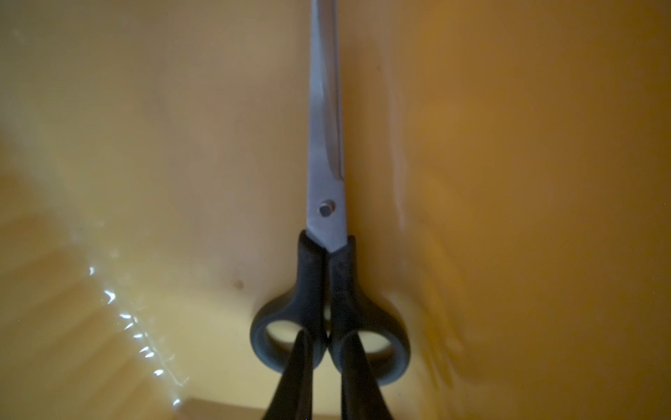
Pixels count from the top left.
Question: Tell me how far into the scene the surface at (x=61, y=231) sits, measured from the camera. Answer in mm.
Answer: ~97 mm

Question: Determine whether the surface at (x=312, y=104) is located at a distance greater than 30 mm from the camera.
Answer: yes

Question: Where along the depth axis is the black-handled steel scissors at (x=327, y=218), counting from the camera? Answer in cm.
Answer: ~7.4 cm

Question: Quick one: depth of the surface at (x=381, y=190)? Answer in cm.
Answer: ~7.5 cm

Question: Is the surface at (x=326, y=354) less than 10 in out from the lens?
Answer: yes

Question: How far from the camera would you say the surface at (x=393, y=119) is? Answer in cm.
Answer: ~6.6 cm

